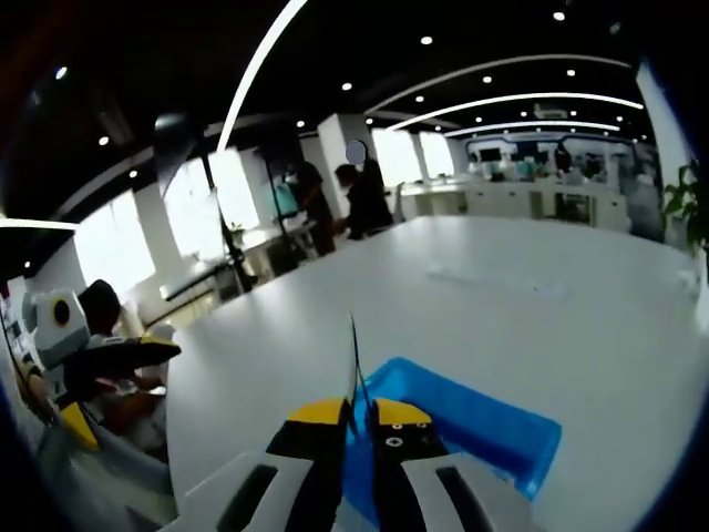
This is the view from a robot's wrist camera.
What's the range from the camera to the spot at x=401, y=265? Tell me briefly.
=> 58.9 centimeters.
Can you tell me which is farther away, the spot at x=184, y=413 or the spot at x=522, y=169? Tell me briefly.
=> That would be the spot at x=522, y=169.
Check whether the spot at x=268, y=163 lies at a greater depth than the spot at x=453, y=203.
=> no
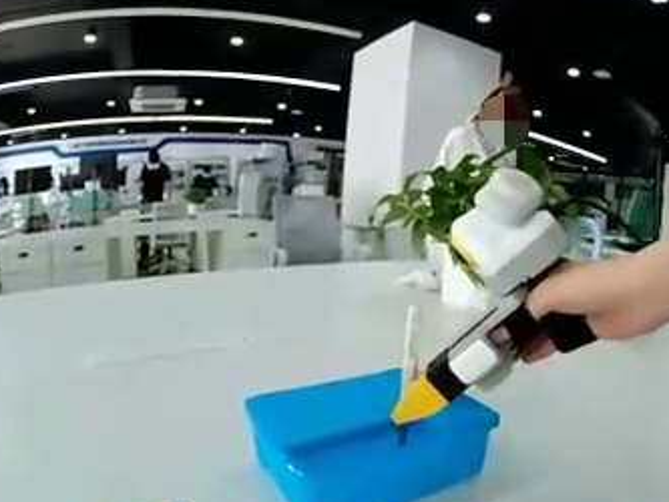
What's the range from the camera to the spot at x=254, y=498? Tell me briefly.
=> 26.9 centimeters.
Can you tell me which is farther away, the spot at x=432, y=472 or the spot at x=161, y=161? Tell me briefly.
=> That would be the spot at x=161, y=161.
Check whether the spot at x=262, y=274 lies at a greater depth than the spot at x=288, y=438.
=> yes
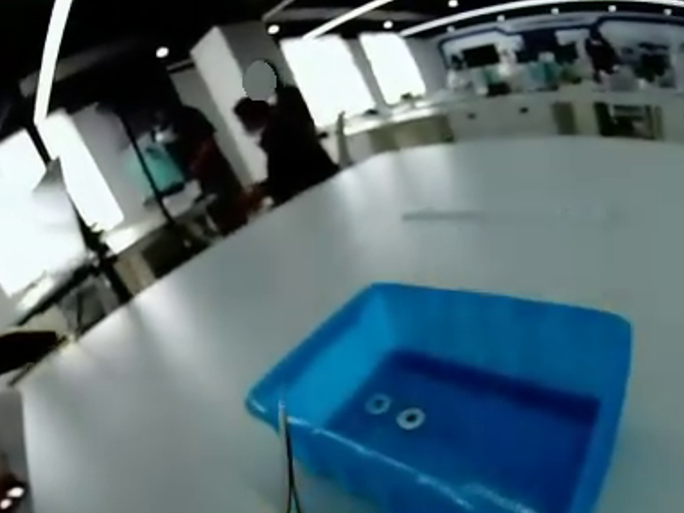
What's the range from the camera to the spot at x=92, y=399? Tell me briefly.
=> 35.3 centimeters.
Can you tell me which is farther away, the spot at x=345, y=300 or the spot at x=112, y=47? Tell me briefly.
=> That would be the spot at x=112, y=47.
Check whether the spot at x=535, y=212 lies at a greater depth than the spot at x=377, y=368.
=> yes
